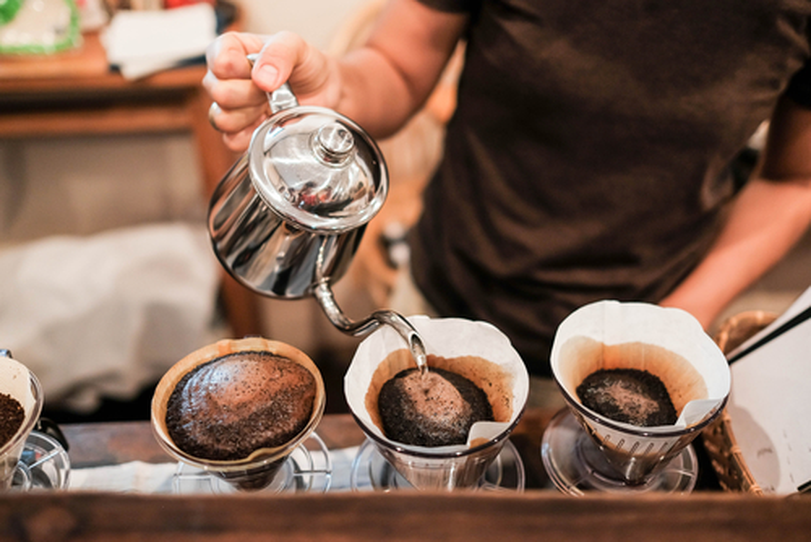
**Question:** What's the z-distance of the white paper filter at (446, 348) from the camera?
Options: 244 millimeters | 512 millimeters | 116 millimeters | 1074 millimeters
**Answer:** 512 millimeters

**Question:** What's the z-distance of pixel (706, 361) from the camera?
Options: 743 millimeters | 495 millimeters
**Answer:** 495 millimeters

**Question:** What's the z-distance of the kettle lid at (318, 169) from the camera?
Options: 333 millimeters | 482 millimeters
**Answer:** 482 millimeters

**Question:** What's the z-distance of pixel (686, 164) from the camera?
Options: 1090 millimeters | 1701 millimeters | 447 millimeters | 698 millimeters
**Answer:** 698 millimeters

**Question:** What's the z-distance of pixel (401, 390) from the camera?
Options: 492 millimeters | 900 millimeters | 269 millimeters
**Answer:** 492 millimeters

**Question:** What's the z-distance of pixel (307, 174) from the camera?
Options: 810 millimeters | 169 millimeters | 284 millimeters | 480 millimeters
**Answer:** 480 millimeters

